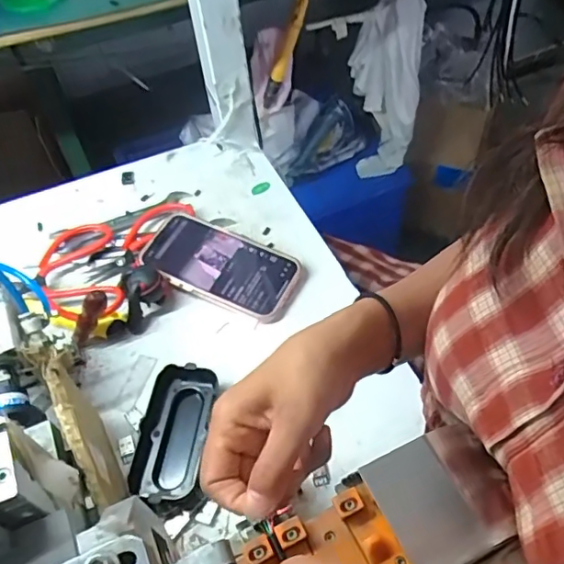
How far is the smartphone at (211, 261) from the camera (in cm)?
53.1
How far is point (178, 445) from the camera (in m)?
0.419
